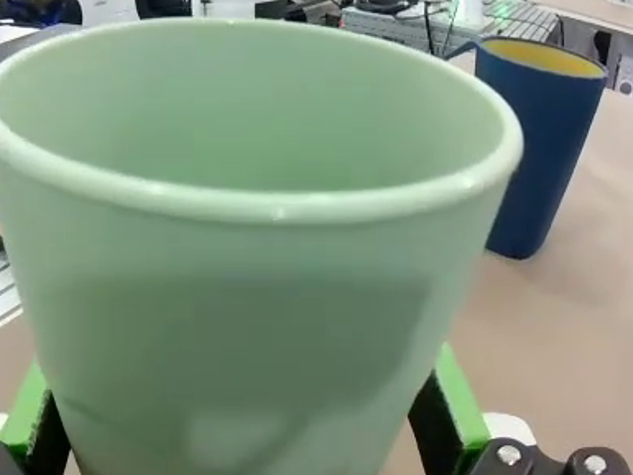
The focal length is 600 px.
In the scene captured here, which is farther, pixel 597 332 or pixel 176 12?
pixel 176 12

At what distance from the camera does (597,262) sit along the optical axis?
354mm

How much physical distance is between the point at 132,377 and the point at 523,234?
307 mm

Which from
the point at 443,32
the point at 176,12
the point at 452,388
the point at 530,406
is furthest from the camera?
the point at 176,12

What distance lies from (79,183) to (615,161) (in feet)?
1.766

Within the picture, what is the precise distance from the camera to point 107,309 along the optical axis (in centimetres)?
6.5

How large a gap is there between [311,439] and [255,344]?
0.074 feet

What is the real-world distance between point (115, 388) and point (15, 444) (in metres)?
0.035

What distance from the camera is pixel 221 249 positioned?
0.190 ft

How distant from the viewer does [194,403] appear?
0.237 ft

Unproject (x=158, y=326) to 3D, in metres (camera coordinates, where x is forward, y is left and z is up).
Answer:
(0.065, 0.018, -0.010)

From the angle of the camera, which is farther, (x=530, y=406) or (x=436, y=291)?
(x=530, y=406)

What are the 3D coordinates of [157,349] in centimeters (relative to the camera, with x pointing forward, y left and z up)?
(6.7, 1.8, -1.3)

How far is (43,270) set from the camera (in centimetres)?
6.7

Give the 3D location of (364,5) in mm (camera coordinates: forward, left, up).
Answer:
(1689, -154, 689)

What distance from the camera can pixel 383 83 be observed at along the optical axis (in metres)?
0.116

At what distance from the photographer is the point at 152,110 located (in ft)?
0.391

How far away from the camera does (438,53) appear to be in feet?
5.219

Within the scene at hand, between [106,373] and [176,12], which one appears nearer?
[106,373]

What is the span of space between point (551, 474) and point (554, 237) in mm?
306

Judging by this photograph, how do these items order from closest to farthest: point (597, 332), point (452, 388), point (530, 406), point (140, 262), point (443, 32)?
point (140, 262), point (452, 388), point (530, 406), point (597, 332), point (443, 32)

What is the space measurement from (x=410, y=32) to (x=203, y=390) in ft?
5.490

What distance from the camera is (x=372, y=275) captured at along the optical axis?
0.064 metres
